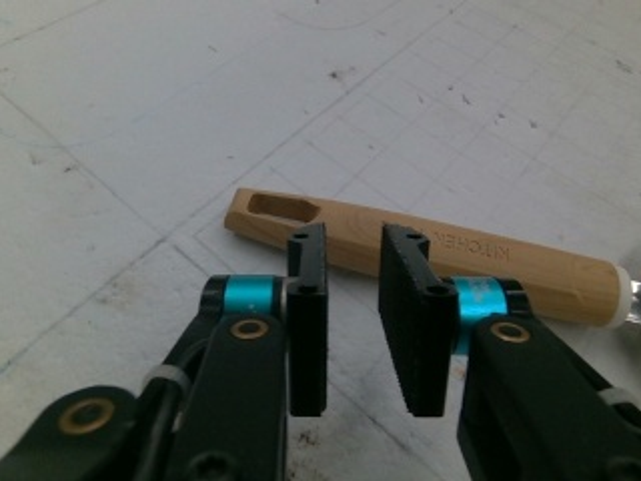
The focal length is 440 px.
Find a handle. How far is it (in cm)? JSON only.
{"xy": [575, 285], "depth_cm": 12.5}
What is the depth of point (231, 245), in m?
0.14
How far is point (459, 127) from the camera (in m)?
0.18
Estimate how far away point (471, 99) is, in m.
0.19
